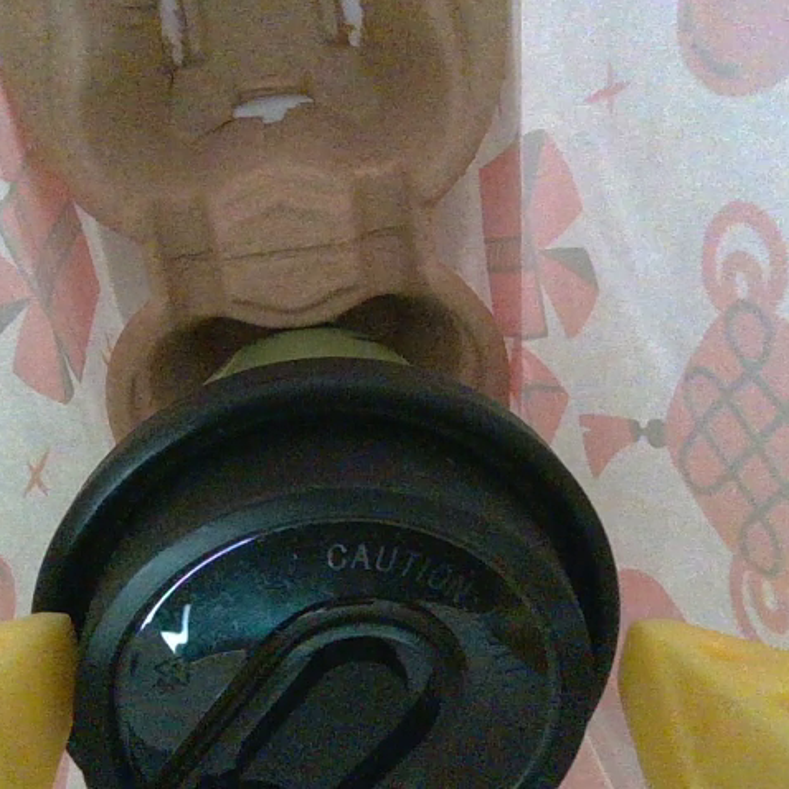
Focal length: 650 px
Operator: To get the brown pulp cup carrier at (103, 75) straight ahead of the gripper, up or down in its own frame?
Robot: up
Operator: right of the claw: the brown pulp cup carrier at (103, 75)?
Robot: no
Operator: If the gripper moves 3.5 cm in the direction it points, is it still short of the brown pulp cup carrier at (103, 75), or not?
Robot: yes
